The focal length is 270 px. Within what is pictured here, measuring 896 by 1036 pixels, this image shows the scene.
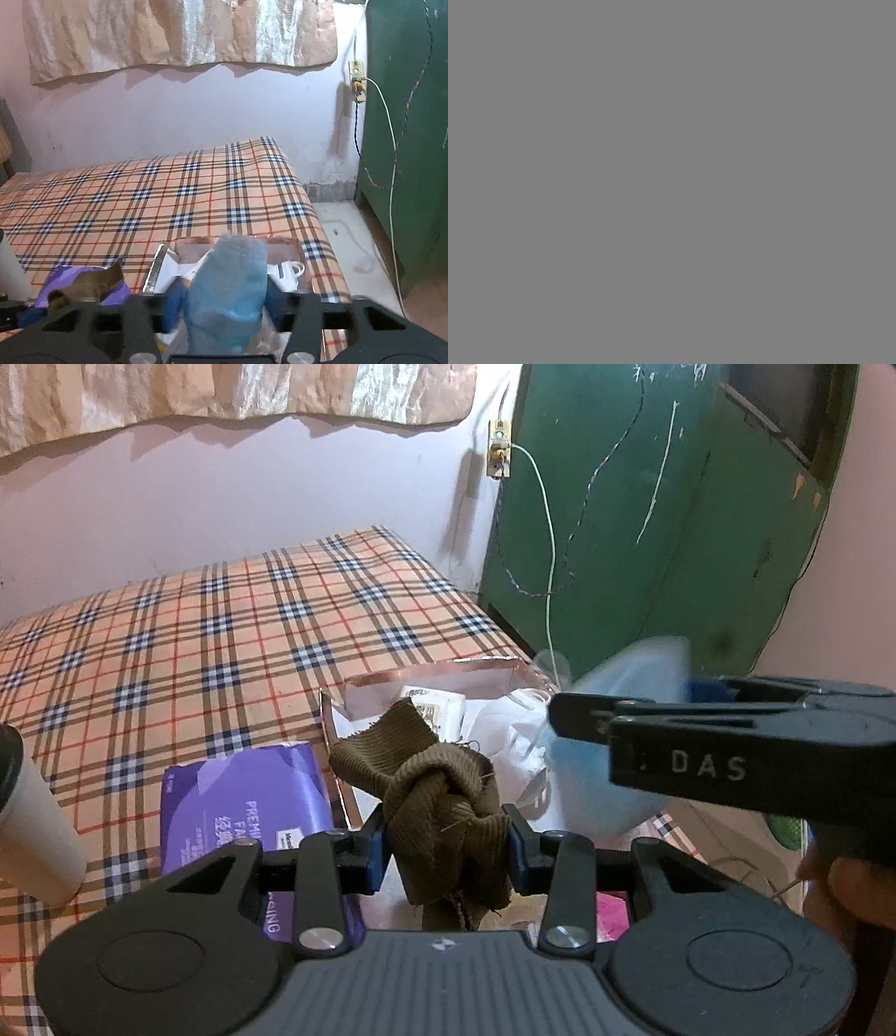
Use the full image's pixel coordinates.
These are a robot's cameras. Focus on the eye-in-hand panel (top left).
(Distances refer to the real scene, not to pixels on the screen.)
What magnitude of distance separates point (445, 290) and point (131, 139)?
4.628 feet

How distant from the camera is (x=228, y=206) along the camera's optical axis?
1.537ft

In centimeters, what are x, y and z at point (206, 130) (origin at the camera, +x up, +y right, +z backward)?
(21.3, -7.1, -109.2)

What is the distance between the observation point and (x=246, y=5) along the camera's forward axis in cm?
83.6

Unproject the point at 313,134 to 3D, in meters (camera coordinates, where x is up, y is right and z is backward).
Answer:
(0.206, 0.375, -1.079)

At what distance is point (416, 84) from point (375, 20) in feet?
1.173

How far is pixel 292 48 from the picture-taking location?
0.904 meters

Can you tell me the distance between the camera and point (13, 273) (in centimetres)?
28.0

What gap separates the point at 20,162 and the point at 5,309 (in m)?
1.443

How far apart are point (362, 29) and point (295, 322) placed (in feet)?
3.781

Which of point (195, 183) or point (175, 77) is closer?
point (195, 183)

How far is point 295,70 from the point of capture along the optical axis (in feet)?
3.151

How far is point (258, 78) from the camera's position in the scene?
0.985 meters

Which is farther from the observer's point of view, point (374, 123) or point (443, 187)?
point (374, 123)

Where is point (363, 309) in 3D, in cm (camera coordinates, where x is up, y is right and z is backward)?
(-4.0, 4.6, -7.2)

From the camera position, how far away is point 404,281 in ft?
2.240

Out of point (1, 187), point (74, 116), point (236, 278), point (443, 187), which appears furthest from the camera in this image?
point (74, 116)

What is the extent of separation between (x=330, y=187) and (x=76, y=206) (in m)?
1.052

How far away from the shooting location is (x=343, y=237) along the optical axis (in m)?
0.992

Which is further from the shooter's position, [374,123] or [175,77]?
[175,77]

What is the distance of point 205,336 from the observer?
92mm

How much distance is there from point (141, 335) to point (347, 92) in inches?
44.93

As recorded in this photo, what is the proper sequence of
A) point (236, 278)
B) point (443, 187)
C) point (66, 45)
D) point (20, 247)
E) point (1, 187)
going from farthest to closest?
1. point (66, 45)
2. point (1, 187)
3. point (443, 187)
4. point (20, 247)
5. point (236, 278)
